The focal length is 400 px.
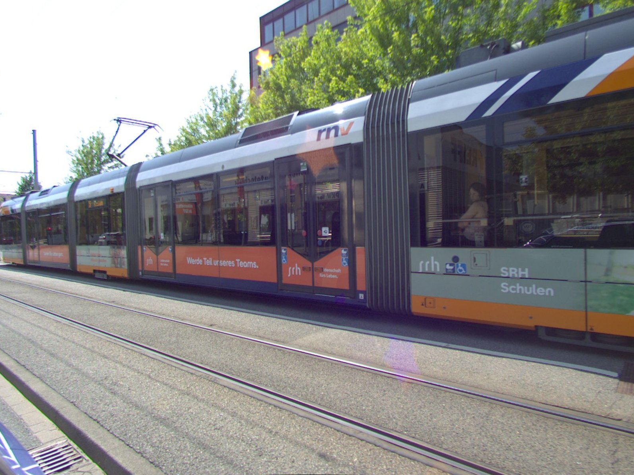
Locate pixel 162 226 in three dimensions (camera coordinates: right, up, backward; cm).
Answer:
(-391, 27, -995)

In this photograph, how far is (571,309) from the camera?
3.97 m

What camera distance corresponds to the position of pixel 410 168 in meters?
5.20

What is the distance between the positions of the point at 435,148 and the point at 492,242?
1331 mm

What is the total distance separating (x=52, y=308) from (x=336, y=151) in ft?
21.2

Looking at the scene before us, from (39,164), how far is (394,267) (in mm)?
35921

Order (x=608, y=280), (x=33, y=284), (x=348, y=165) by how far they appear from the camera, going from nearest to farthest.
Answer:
(x=608, y=280)
(x=348, y=165)
(x=33, y=284)

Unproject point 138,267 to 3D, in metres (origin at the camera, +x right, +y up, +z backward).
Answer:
(-4.62, -0.75, -10.20)

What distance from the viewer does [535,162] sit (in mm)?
4175

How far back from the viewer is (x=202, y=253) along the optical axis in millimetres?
8197

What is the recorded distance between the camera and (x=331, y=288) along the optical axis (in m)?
6.01

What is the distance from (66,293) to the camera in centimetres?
992

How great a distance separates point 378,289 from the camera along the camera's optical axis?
214 inches

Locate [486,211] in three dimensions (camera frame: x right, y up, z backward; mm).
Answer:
(1968, 287, -4609)

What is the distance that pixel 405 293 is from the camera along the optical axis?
530cm

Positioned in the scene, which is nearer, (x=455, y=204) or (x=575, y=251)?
(x=575, y=251)

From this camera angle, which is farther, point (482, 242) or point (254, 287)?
point (254, 287)

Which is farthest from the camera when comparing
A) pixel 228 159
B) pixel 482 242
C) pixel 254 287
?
pixel 228 159

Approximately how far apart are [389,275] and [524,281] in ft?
5.40

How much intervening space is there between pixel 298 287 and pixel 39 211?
46.6 ft

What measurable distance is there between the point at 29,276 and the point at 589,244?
17171 mm

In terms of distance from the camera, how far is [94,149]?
37100 mm

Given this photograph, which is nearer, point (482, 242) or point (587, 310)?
point (587, 310)
